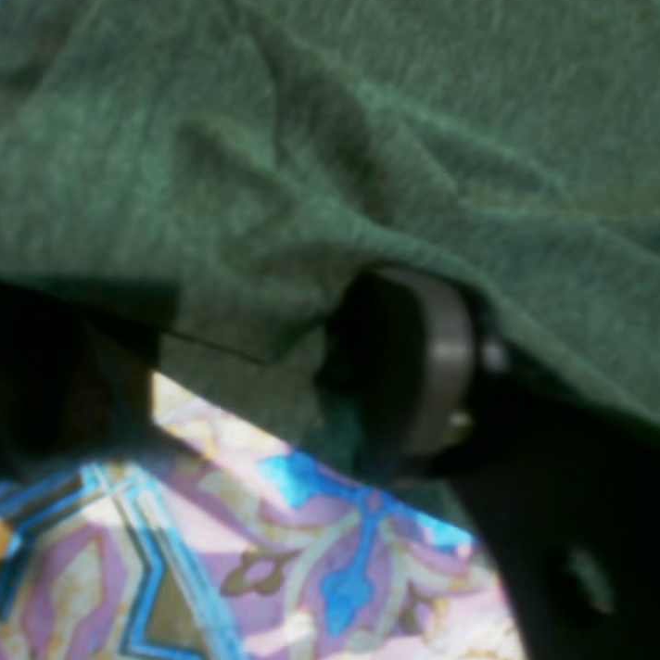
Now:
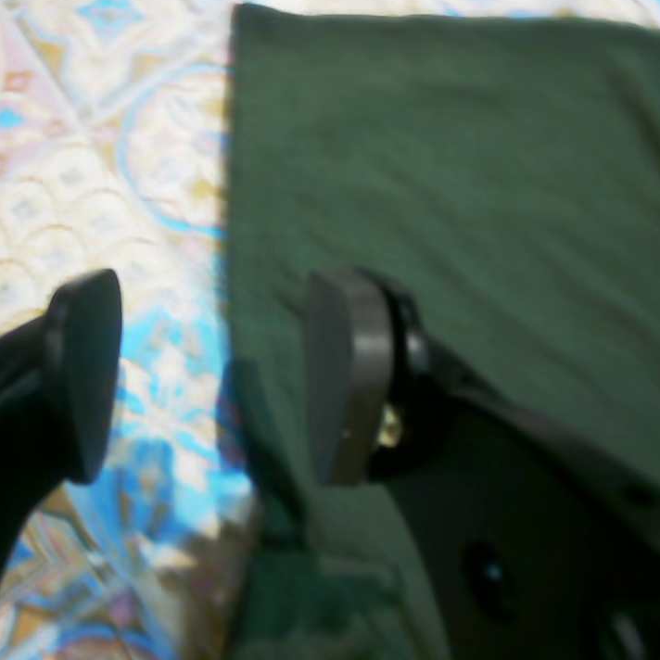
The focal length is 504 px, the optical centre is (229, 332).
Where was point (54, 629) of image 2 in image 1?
out of view
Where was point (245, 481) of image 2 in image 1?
out of view
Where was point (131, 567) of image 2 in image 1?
out of view
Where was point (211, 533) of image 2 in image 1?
out of view
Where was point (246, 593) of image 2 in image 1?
out of view
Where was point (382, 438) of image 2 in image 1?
on the gripper
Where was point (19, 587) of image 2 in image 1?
out of view
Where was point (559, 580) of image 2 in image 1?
on the gripper
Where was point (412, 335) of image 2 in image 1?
on the gripper
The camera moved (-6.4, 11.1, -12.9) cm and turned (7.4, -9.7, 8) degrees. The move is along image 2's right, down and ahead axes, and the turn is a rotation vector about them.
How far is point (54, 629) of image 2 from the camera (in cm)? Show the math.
In image 1: out of view, so can't triangulate
Estimated depth ≈ 21.4 cm
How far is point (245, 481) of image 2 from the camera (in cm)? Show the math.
In image 1: out of view, so can't triangulate
Estimated depth ≈ 21.7 cm
